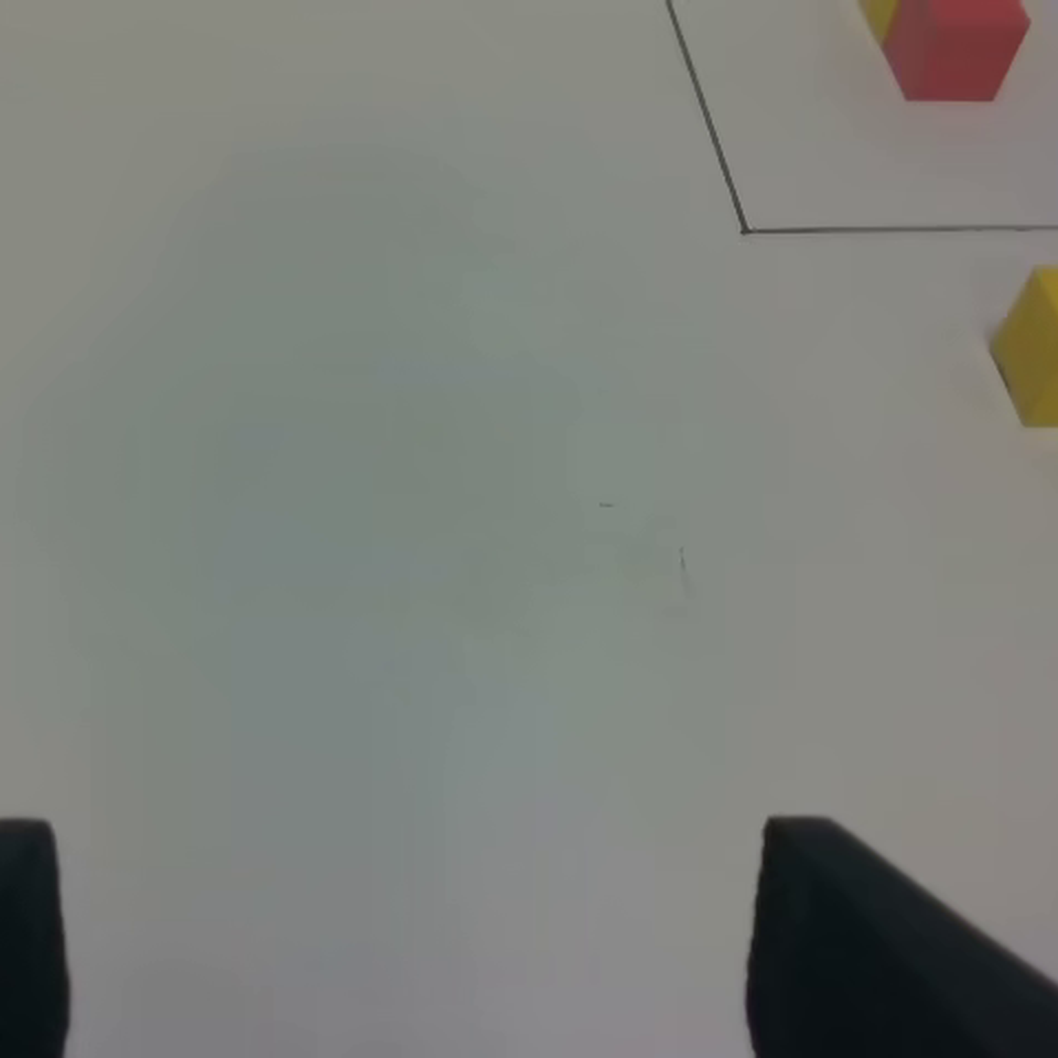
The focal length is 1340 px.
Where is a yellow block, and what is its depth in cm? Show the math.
Location: (1039, 344)
Endpoints: (1033, 270), (1033, 426)
Span in the image = 426 - 270 = 156 px
Physical span ~ 5.3 cm
Depth = focal length * physical span / span in the image = 1340 * 5.3 / 156 = 45.5 cm
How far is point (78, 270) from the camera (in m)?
0.49
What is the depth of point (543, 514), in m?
0.43
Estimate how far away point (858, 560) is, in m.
0.42
